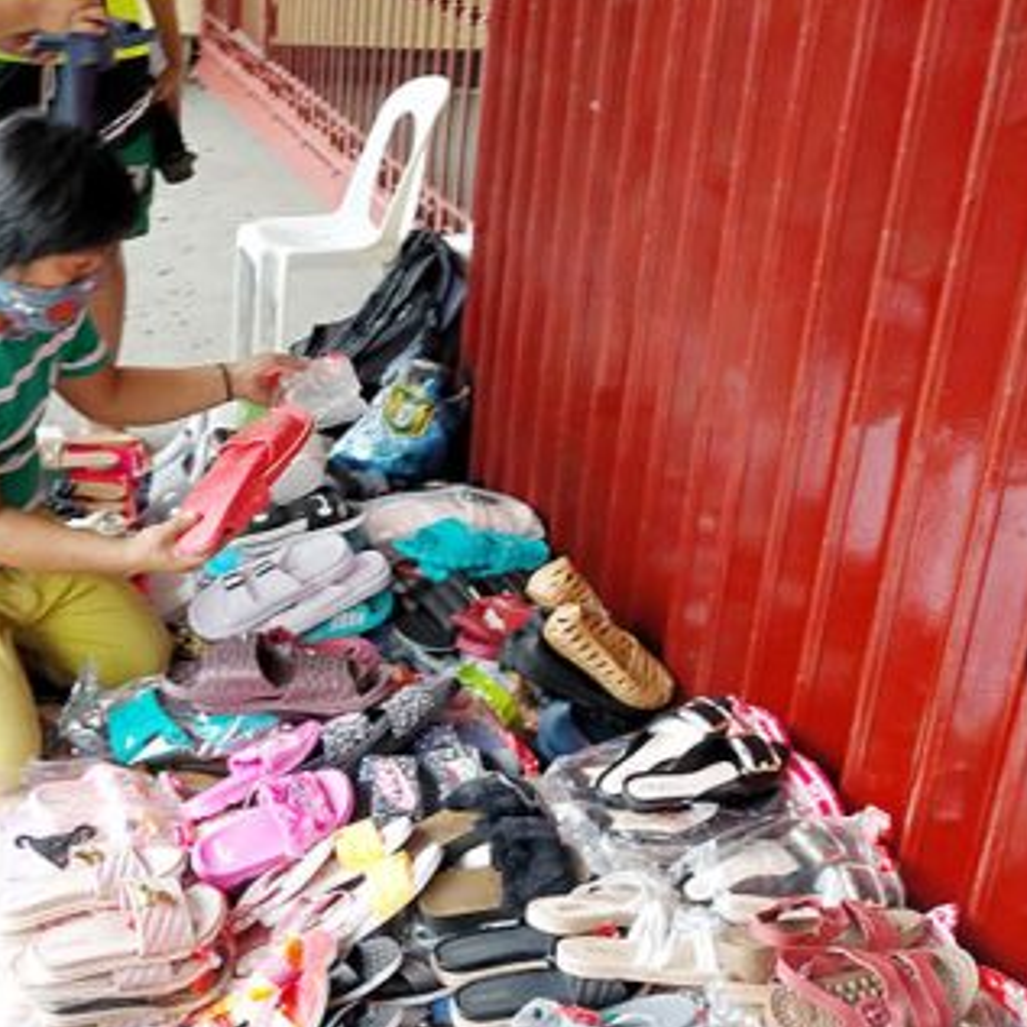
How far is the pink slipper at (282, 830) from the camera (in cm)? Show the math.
Edges: (196, 876), (347, 775)
Physical size across the line of sight: about 28.6 cm
Size in the image = sqrt((347 - 196)^2 + (876 - 775)^2) = 182 px
Focal length: about 1580 px
Distance = focal length * physical size / size in the image = 1580 * 28.6 / 182 = 248.3 cm
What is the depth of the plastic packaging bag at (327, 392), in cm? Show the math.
Edges: (276, 398), (363, 398)
Physical size across the line of sight: about 18.4 cm
Size in the image = 363 - 276 = 87 px
Distance = focal length * physical size / size in the image = 1580 * 18.4 / 87 = 334.2 cm
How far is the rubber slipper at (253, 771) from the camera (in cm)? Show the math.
Edges: (184, 812), (321, 726)
Physical size across the line of sight: about 27.3 cm
Size in the image = sqrt((321 - 184)^2 + (812 - 726)^2) = 162 px
Distance = focal length * physical size / size in the image = 1580 * 27.3 / 162 = 266.3 cm
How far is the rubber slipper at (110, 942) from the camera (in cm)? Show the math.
Edges: (18, 956), (226, 915)
Physical size across the line of sight: about 30.0 cm
Size in the image = sqrt((226 - 18)^2 + (956 - 915)^2) = 212 px
Distance = focal length * physical size / size in the image = 1580 * 30.0 / 212 = 223.6 cm
